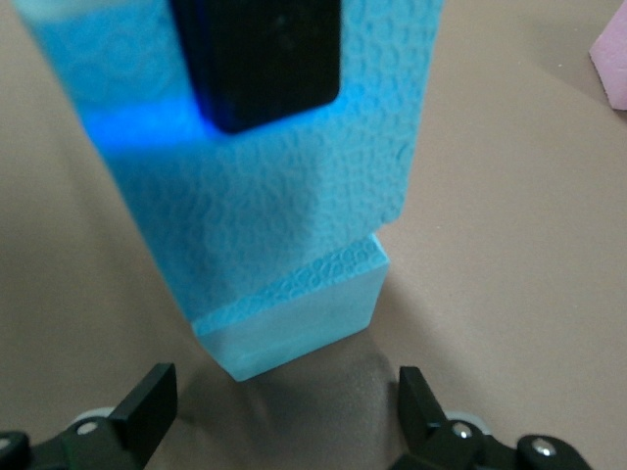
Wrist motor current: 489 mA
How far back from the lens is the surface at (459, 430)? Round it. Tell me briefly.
That's 10cm.
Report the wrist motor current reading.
489 mA
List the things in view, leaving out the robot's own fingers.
blue blocks, pink block, black round-cornered object
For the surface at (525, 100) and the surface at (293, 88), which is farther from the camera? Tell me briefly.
It would be the surface at (525, 100).
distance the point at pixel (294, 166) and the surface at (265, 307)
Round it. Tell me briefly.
Approximately 5cm.
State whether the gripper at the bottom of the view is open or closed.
open
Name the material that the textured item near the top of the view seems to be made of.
foam
